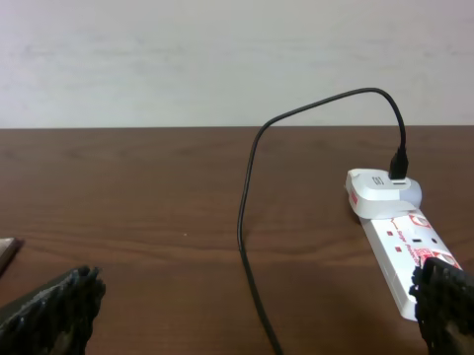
How far do the fingertips need to slide left or right to match up with the socket at 401,237 in metres? Format: JSON Use signs: + is left.
Answer:
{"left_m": -0.149}
